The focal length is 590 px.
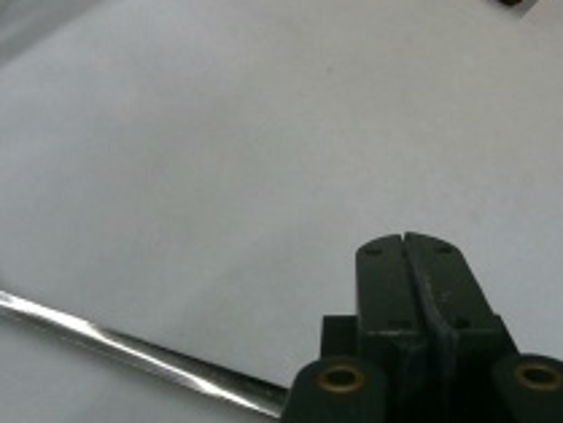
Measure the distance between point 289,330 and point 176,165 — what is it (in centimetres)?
5.8

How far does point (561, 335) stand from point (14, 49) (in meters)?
0.179

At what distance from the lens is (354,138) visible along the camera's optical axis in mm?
177

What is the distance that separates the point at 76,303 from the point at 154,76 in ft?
0.240

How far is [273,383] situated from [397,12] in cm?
13.2

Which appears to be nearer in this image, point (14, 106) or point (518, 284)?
point (518, 284)

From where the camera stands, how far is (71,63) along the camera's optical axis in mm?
187

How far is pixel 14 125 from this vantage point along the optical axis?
176 mm

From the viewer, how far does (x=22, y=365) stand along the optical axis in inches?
5.68

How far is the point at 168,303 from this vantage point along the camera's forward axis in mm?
152

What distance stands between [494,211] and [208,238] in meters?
0.082

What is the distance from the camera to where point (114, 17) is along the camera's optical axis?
196mm

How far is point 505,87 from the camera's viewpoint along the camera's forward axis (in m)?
0.187

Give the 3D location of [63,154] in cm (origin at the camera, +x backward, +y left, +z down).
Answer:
(-17.2, 6.0, -1.5)

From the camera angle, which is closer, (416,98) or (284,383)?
(284,383)

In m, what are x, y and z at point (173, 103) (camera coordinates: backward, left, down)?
(-0.181, 0.031, -0.032)

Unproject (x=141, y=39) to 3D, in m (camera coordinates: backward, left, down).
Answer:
(-0.192, 0.043, -0.054)

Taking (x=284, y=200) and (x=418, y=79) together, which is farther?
(x=418, y=79)

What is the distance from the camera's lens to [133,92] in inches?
7.19

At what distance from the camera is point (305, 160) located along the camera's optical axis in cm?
17.3

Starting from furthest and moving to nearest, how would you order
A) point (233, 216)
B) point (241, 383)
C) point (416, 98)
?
point (416, 98) > point (233, 216) > point (241, 383)

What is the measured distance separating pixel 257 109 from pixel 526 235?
0.290ft

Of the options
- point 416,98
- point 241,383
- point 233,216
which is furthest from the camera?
point 416,98
